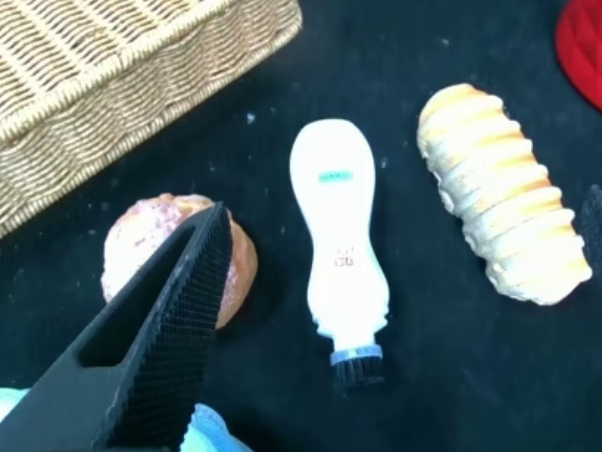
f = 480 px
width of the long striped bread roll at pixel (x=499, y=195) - 5.8 cm
